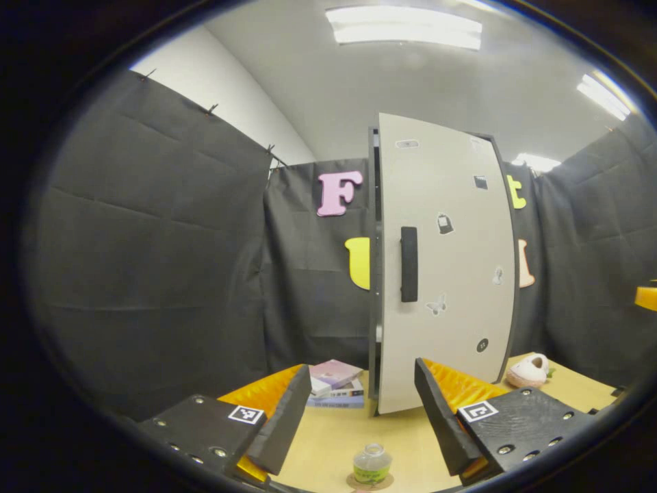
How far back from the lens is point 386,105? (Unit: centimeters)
210.8
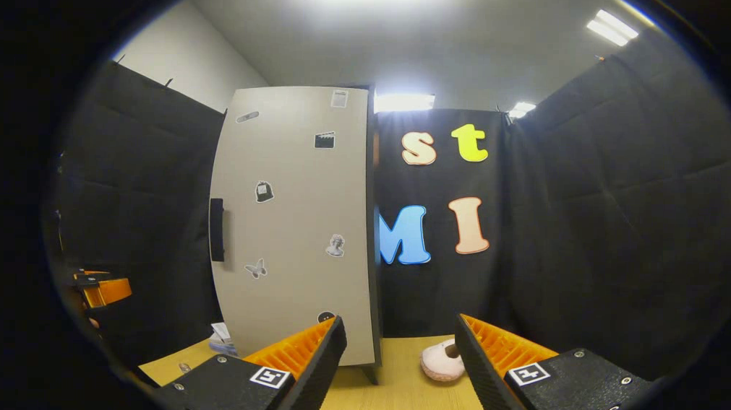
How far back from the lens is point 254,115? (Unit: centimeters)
45.4
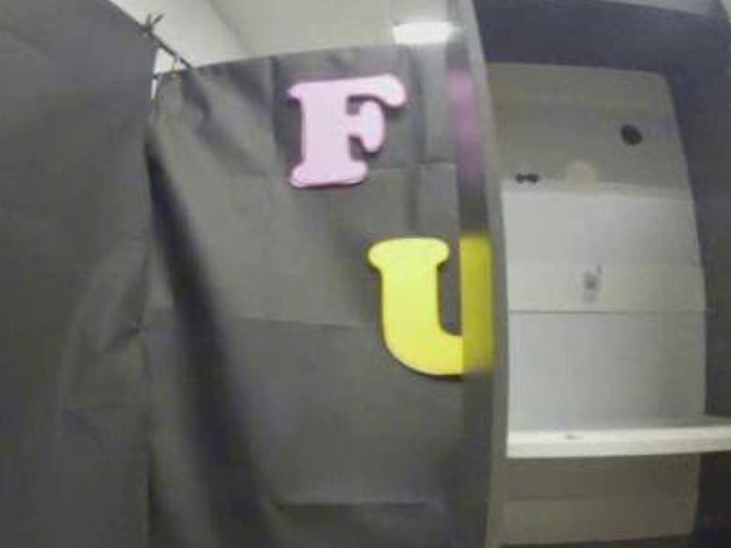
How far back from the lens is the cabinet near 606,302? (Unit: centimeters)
86.2
